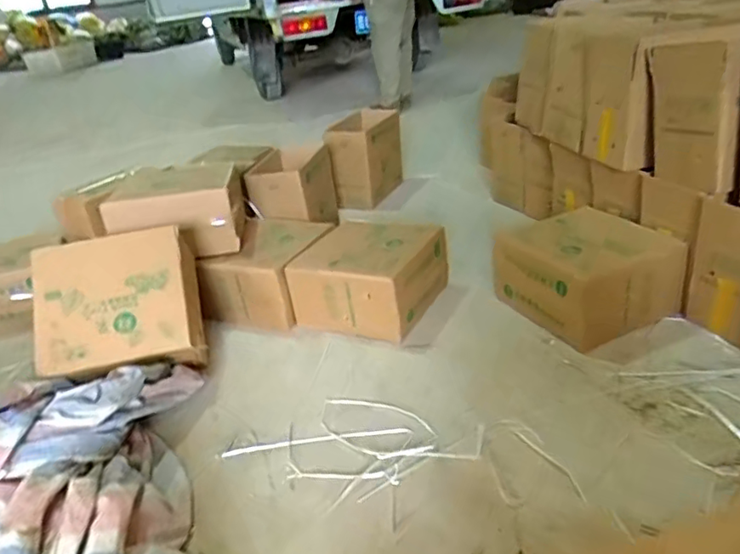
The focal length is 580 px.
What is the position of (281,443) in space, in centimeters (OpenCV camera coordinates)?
(-19.5, 36.7, 127.0)

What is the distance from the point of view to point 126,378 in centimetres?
125.8

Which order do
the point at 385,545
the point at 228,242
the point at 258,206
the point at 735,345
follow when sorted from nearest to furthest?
the point at 385,545, the point at 735,345, the point at 228,242, the point at 258,206

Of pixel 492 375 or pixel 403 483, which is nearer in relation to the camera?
pixel 403 483

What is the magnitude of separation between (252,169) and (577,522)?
153.8 cm

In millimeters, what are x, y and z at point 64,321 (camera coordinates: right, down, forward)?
(-721, 105, 1365)

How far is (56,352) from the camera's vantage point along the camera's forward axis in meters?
1.352

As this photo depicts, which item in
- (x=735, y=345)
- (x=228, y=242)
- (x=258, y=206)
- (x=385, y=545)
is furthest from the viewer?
(x=258, y=206)

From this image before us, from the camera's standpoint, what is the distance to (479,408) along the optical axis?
129.7cm

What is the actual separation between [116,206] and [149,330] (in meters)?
0.466

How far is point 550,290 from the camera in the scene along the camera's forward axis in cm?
148.4

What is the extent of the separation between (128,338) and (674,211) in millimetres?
1385

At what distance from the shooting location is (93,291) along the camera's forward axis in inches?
55.43

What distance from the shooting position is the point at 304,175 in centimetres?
212.1

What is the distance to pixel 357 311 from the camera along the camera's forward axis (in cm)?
159.6

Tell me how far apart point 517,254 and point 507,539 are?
0.742 meters

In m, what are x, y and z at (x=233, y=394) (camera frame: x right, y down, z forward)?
(-0.349, 0.301, 1.479)

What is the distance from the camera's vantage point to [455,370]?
1450 millimetres

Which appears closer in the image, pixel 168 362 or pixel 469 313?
pixel 168 362

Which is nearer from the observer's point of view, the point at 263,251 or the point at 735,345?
the point at 735,345

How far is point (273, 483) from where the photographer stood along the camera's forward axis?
1.180m

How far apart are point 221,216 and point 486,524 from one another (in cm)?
111.5

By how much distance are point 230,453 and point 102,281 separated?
21.10 inches
